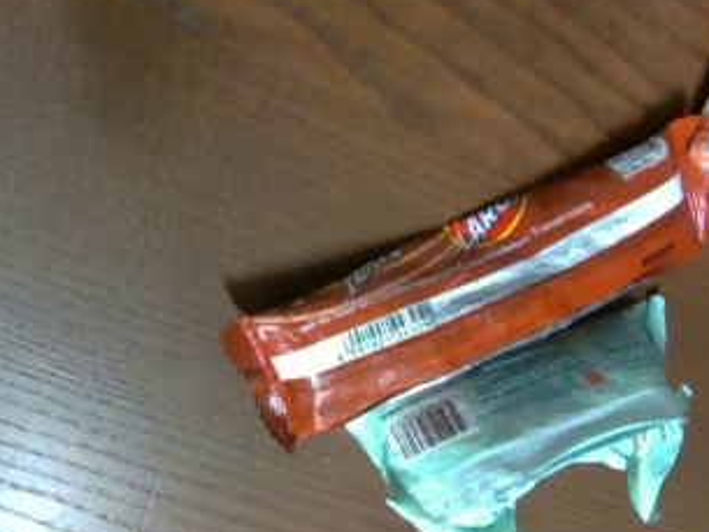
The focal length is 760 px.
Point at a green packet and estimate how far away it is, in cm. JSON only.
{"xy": [568, 403], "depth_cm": 24.4}
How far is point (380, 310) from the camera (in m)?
0.238
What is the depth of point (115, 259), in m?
0.236
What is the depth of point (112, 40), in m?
0.216
